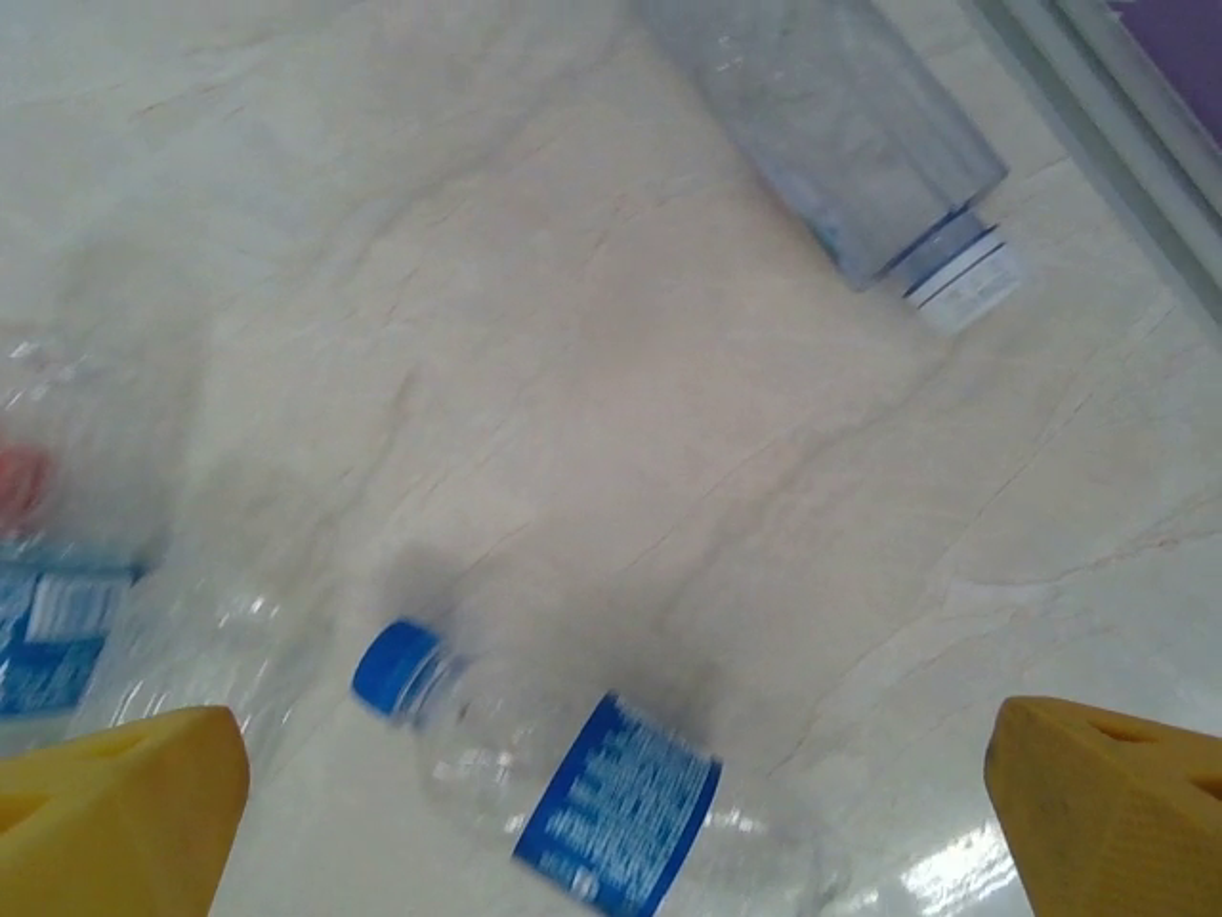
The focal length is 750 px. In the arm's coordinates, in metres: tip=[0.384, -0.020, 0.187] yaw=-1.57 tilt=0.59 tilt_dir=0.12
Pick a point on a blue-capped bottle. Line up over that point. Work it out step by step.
Blue-capped bottle: pixel (594, 791)
Where the gripper would land: (653, 624)
Gap right in the picture ≈ -0.016 m
Gap up in the picture ≈ -0.041 m
Picture right, in the arm's axes = (cos(yaw), sin(yaw)) = (cos(-1.57), sin(-1.57)) = (0.001, -1.000)
Picture up, in the arm's axes = (-sin(yaw), cos(yaw)) = (1.000, 0.001)
Move = gap right · picture right + gap up · picture up = -0.016 · (0.001, -1.000) + (-0.041) · (1.000, 0.001) = (-0.041, 0.016) m
Target = tip + move = (0.384, -0.020) + (-0.041, 0.016) = (0.343, -0.004) m
Length of the move = √((-0.041)² + 0.016²) = 0.044 m
Lined up before moving (within 0.02 m)? 0.044 ≥ 0.02, so no
